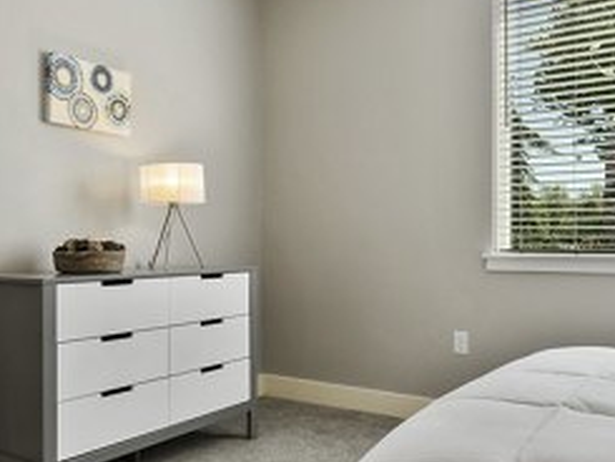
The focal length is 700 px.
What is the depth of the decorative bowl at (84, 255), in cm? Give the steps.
Edge pixels: (51, 257), (126, 257)
True span ≈ 29.4 cm
Span in the image = 126 − 51 = 75 px
Distance = focal length × true span ÷ span in the image = 700 × 29.4 ÷ 75 = 274.4 cm
